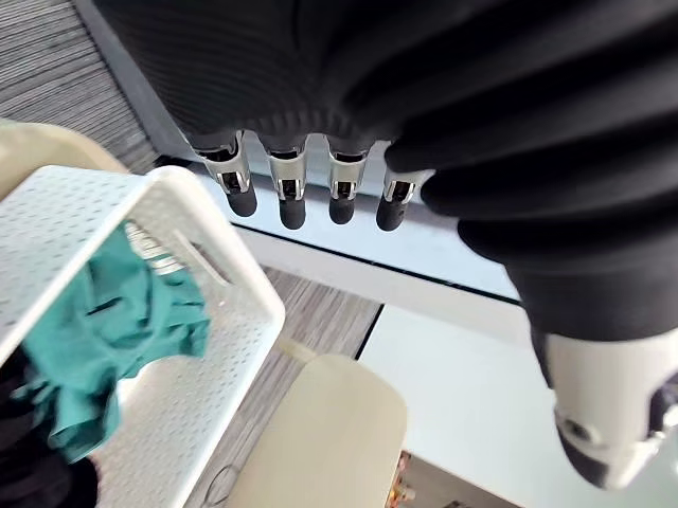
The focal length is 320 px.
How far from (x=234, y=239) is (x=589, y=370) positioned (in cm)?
29.1

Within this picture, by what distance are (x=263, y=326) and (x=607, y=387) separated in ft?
1.109

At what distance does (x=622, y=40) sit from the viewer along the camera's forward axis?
1.64 inches

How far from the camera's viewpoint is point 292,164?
0.475 feet

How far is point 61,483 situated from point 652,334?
400mm

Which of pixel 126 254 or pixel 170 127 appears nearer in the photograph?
pixel 126 254

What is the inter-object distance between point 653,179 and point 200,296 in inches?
14.75

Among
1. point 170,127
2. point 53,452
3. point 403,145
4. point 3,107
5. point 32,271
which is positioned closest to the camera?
point 403,145

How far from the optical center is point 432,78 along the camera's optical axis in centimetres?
5.3

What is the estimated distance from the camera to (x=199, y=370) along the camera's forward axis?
0.351 metres

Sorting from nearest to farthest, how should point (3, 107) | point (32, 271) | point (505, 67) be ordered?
point (505, 67)
point (32, 271)
point (3, 107)

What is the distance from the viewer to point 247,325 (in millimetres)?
374

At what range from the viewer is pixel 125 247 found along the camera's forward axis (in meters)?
0.260

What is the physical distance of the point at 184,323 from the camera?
35.4 cm

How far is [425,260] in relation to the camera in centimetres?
52.5

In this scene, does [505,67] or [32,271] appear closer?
[505,67]

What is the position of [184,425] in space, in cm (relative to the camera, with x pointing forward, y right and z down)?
(32.5, -16.4, 16.3)

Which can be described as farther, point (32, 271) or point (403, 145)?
point (32, 271)

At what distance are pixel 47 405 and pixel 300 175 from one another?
0.913ft

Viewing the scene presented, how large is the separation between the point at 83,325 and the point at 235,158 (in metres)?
0.211

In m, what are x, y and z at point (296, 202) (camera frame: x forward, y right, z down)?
(0.172, -0.027, -0.033)

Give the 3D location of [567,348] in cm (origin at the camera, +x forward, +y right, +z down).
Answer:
(7.7, 5.3, 2.0)

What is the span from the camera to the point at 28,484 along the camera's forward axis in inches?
9.23
